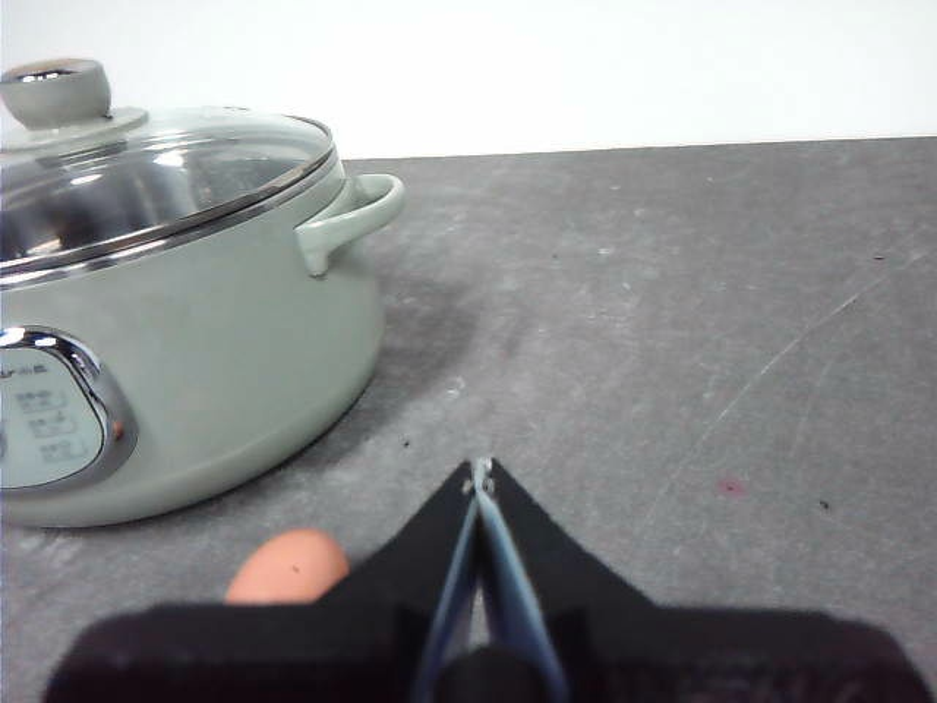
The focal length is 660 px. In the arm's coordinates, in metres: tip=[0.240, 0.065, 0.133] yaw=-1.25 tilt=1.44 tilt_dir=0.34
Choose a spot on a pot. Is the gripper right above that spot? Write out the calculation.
Pot: at (177, 336)
Spot straight below the gripper: below the image
Offset right in the image ≈ -0.124 m
Offset up in the image ≈ 0.132 m
Image right, in the arm's axes = (cos(yaw), sin(yaw)) = (cos(-1.25), sin(-1.25)) = (0.315, -0.949)
Image up, in the arm's axes = (-sin(yaw), cos(yaw)) = (0.949, 0.315)
Move = offset right * image right + offset up * image up = -0.124 * (0.315, -0.949) + 0.132 * (0.949, 0.315) = (0.086, 0.159) m
Goal = tip + move = (0.240, 0.065) + (0.086, 0.159) = (0.326, 0.224) m
Length of the move = sqrt(0.086^2 + 0.159^2) = 0.181 m
Lined up (within 0.02 m)? 0.181 >= 0.02, so no
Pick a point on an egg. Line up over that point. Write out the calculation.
Egg: at (287, 568)
Spot straight below the gripper: below the image
Offset right in the image ≈ -0.076 m
Offset up in the image ≈ 0.066 m
Image right, in the arm's axes = (cos(yaw), sin(yaw)) = (cos(-1.25), sin(-1.25)) = (0.315, -0.949)
Image up, in the arm's axes = (-sin(yaw), cos(yaw)) = (0.949, 0.315)
Move = offset right * image right + offset up * image up = -0.076 * (0.315, -0.949) + 0.066 * (0.949, 0.315) = (0.039, 0.093) m
Goal = tip + move = (0.240, 0.065) + (0.039, 0.093) = (0.279, 0.158) m
Length of the move = sqrt(0.039^2 + 0.093^2) = 0.101 m
Already lined up (within 0.02 m)? 0.101 >= 0.02, so no
